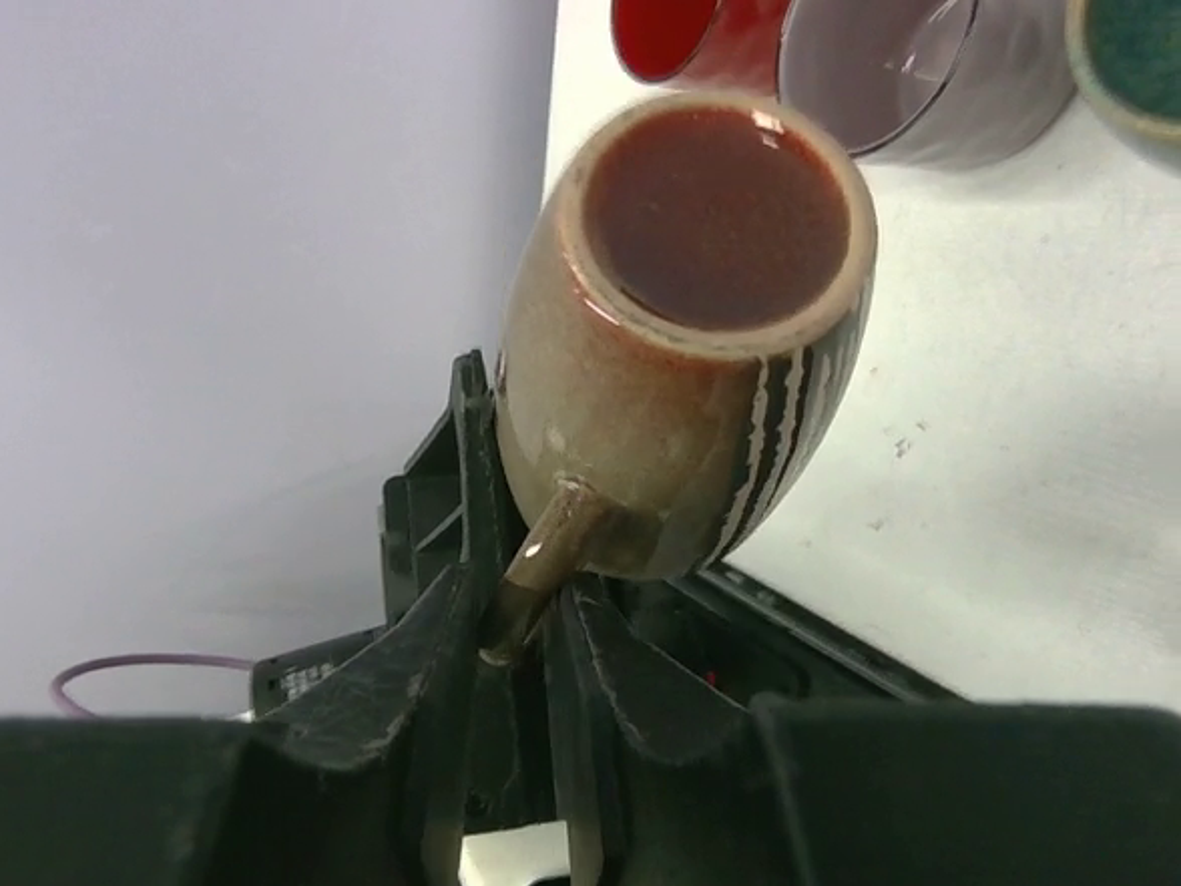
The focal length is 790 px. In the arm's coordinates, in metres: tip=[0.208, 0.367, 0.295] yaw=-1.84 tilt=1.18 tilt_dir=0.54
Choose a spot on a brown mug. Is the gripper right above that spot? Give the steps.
Brown mug: at (687, 312)
Spot straight below the gripper: right of the picture
Error right in the picture ≈ 0.045 m (measured parallel to the ground, though from here the point appears left of the landing spot)
Error up in the picture ≈ 0.049 m
Picture right, in the arm's axes = (cos(yaw), sin(yaw)) = (cos(-1.84), sin(-1.84)) = (-0.266, -0.964)
Picture up, in the arm's axes = (-sin(yaw), cos(yaw)) = (0.964, -0.266)
Move = error right × picture right + error up × picture up = 0.045 × (-0.266, -0.964) + 0.049 × (0.964, -0.266) = (0.035, -0.056) m
Goal = tip + move = (0.208, 0.367) + (0.035, -0.056) = (0.243, 0.311) m
Length of the move = √(0.035² + (-0.056)²) = 0.066 m
Lined up (within 0.02 m)? 0.066 ≥ 0.02, so no
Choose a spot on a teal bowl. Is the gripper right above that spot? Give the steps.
Teal bowl: at (1125, 41)
Spot straight below the gripper: right of the picture
Error right in the picture ≈ -0.015 m
Error up in the picture ≈ 0.139 m
Picture right, in the arm's axes = (cos(yaw), sin(yaw)) = (cos(-1.84), sin(-1.84)) = (-0.266, -0.964)
Picture up, in the arm's axes = (-sin(yaw), cos(yaw)) = (0.964, -0.266)
Move = error right × picture right + error up × picture up = -0.015 × (-0.266, -0.964) + 0.139 × (0.964, -0.266) = (0.138, -0.023) m
Goal = tip + move = (0.208, 0.367) + (0.138, -0.023) = (0.346, 0.344) m
Length of the move = √(0.138² + (-0.023)²) = 0.140 m
Lined up (within 0.02 m)? 0.140 ≥ 0.02, so no
